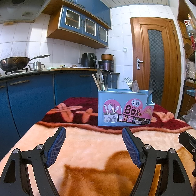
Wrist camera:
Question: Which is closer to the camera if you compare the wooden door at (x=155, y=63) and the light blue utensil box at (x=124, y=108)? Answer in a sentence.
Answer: Between the light blue utensil box at (x=124, y=108) and the wooden door at (x=155, y=63), the nearer to the camera turns out to be the light blue utensil box.

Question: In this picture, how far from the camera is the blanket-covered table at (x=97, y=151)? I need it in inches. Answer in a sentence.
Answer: The blanket-covered table at (x=97, y=151) appears at a camera distance of 6.7 in.

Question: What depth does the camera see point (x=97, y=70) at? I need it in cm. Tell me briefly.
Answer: Point (x=97, y=70) lies at roughly 29.0 cm from the camera.

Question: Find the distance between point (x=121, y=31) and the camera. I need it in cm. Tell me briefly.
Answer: Point (x=121, y=31) has a depth from the camera of 139.1 cm.

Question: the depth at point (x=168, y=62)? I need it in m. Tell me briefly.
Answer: The camera sees point (x=168, y=62) at a depth of 1.072 m.

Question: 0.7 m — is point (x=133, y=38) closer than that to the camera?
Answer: no

